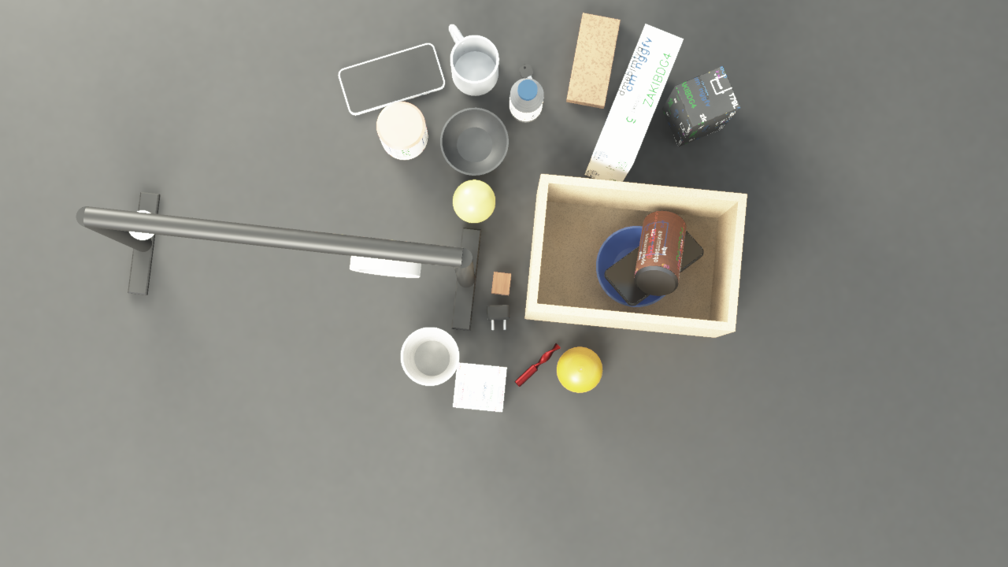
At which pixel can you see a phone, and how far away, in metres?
(391, 79), 2.678 metres

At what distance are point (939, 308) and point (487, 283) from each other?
712 mm

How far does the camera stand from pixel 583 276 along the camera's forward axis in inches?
104.82

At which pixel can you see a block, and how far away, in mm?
(501, 283), 2643 mm

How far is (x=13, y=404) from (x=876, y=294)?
53.62 inches

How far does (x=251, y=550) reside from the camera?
2.631 metres

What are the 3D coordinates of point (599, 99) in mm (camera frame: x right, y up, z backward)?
(150, 289, -2663)

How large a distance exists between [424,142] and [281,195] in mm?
244

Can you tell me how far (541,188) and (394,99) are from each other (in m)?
0.352

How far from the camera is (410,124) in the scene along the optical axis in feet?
8.431

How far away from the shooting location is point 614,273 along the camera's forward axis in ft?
8.490

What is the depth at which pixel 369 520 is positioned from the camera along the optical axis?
263.5 cm

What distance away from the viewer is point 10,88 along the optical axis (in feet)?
8.795

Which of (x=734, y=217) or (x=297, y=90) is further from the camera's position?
(x=297, y=90)

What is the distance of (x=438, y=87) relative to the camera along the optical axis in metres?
2.677

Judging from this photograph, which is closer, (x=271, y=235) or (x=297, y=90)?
(x=271, y=235)

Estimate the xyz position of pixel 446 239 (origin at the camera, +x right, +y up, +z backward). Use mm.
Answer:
(-90, 70, -2668)

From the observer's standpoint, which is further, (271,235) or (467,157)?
(467,157)

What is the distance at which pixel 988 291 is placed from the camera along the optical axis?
8.754 ft
